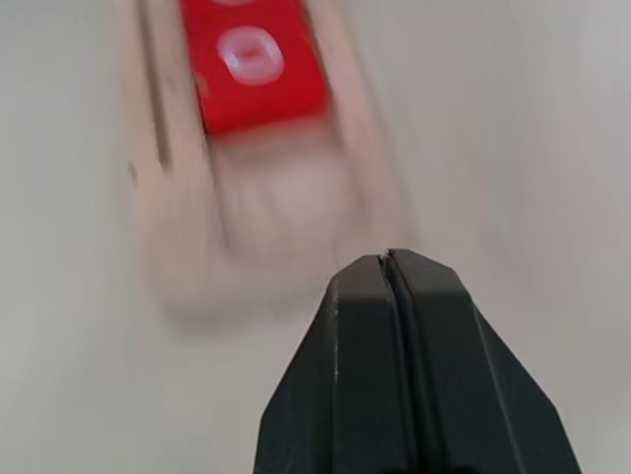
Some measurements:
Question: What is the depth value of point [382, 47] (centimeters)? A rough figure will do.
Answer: 17 cm

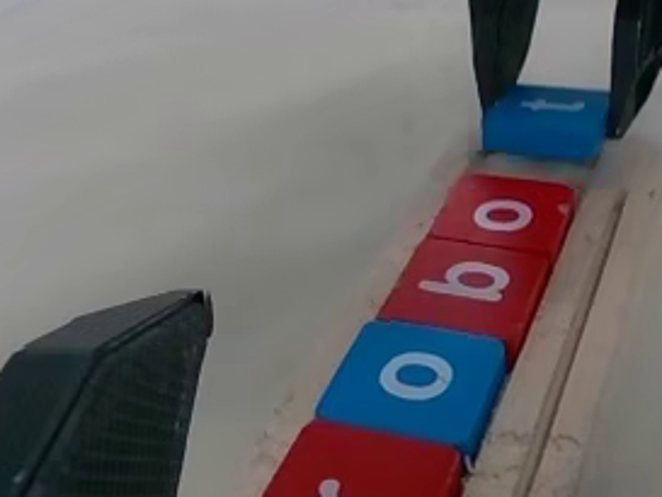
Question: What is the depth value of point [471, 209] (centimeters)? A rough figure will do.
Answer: 22 cm

